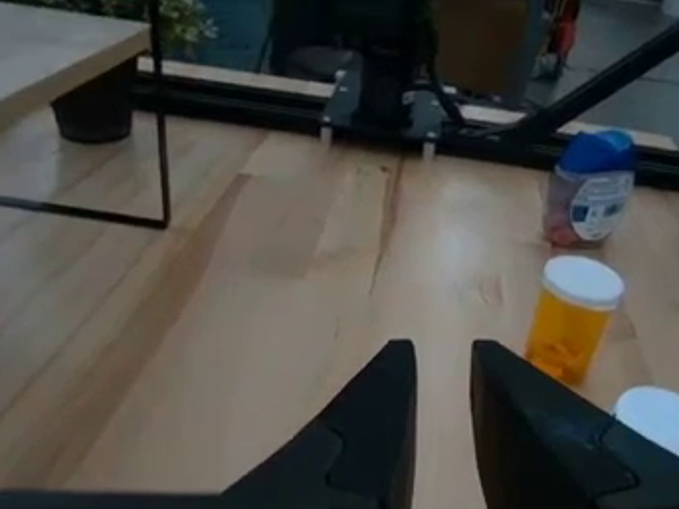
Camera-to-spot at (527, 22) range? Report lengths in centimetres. 235.3 cm
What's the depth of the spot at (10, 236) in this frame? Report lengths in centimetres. 46.6 cm
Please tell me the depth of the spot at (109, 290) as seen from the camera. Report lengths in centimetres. 42.0 cm
